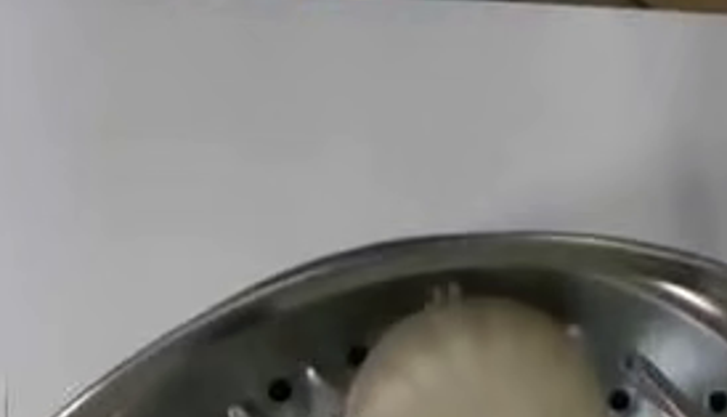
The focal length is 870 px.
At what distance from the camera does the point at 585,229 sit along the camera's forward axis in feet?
1.351

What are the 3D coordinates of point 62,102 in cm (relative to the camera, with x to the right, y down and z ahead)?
(-12.9, -4.5, 40.2)

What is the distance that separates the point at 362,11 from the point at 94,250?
162 mm

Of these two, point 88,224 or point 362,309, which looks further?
point 88,224

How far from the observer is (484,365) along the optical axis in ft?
0.740

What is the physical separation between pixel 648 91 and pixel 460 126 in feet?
0.316

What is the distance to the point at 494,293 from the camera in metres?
0.236

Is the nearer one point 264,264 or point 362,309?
point 362,309

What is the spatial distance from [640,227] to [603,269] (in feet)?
0.772

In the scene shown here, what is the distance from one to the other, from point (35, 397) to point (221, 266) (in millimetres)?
96

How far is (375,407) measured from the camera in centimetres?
23.1

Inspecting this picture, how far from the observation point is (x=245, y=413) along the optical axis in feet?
0.868

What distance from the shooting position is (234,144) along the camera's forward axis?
40.5 cm

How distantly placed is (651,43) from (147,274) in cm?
26.2

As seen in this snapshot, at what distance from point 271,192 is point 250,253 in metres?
0.029

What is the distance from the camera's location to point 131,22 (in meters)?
0.407

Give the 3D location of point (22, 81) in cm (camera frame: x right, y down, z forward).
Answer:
(-14.6, -5.4, 40.2)

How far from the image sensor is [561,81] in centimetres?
41.7

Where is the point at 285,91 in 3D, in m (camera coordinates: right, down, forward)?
(-0.034, -0.052, 0.408)

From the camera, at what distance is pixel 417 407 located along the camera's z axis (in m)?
0.226

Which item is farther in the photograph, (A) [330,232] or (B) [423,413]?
(A) [330,232]
